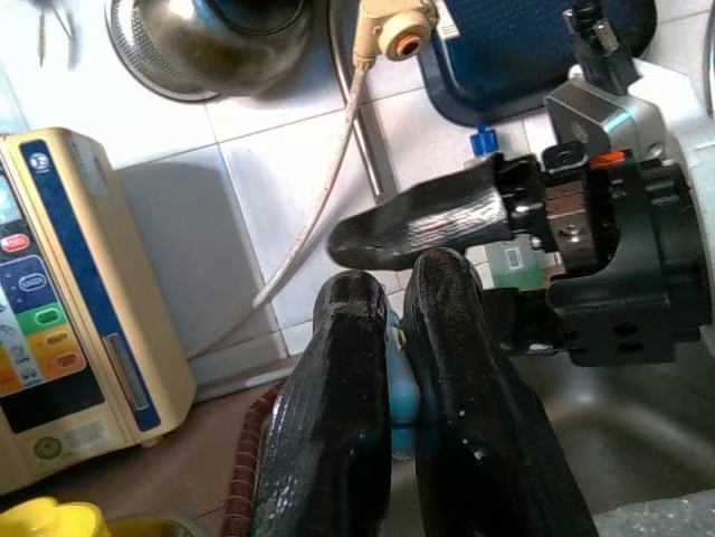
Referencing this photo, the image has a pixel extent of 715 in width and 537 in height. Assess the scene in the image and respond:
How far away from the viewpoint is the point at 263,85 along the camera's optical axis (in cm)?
48.5

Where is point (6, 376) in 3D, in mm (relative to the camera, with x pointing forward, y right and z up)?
(355, -279, -86)

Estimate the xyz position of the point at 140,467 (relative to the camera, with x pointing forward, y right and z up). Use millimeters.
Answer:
(386, -188, -172)

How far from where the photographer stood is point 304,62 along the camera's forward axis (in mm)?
540

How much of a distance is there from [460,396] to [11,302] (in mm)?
408

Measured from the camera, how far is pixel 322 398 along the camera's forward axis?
6.1 cm

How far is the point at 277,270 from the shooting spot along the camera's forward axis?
21.86 inches

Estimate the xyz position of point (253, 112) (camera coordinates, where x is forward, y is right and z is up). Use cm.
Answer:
(54.0, -12.7, 18.7)

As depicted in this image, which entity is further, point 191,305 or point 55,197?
point 191,305

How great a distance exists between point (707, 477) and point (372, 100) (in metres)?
0.519

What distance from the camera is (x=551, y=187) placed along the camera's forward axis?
0.123 metres

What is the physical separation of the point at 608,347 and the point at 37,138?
40.8 centimetres

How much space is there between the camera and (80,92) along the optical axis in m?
0.507

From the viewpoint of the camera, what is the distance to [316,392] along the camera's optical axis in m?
0.062

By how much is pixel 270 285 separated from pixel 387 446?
50.3 centimetres

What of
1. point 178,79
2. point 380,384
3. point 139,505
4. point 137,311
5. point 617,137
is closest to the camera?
point 380,384

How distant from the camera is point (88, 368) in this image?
0.369 meters

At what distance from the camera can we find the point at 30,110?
500 mm

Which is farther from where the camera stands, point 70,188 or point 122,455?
point 122,455

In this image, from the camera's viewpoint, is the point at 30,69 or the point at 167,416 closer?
the point at 167,416

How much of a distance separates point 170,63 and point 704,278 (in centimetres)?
48.8

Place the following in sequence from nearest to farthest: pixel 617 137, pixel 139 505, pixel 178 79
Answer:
pixel 617 137
pixel 139 505
pixel 178 79

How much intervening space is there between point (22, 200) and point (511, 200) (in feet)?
1.248
